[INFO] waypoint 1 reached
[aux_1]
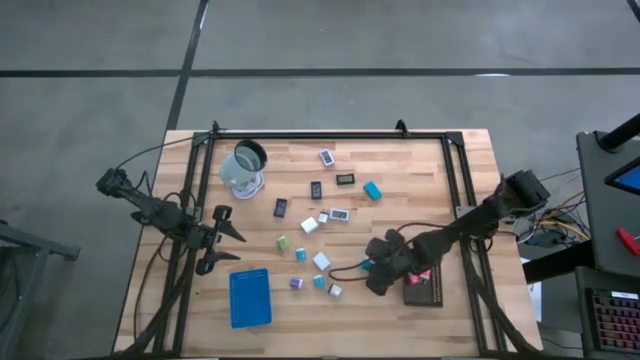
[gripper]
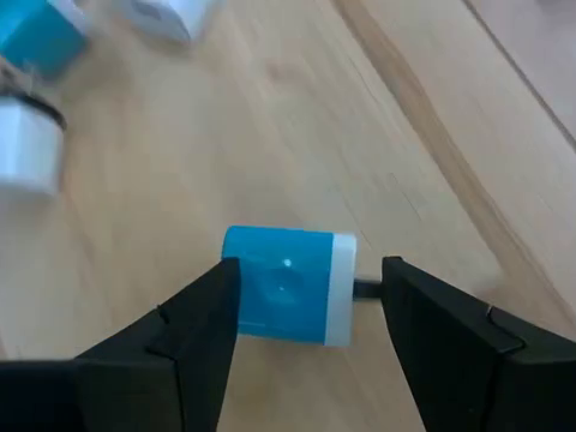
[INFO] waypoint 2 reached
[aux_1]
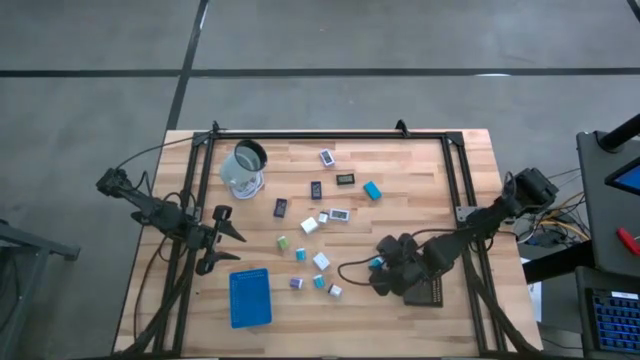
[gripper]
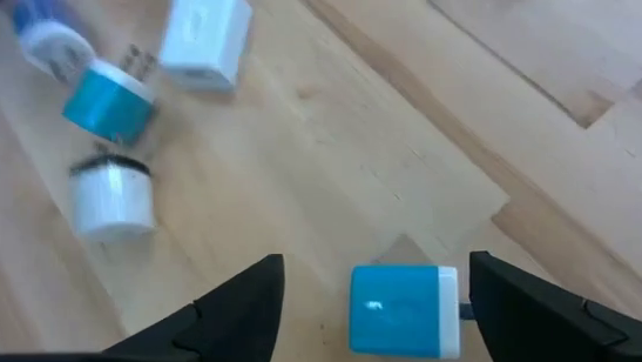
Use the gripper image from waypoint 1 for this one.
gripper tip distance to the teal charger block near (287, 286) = 0.4 in.
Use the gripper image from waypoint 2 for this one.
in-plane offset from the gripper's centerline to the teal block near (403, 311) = 0.4 in to the right; 1.1 in down.
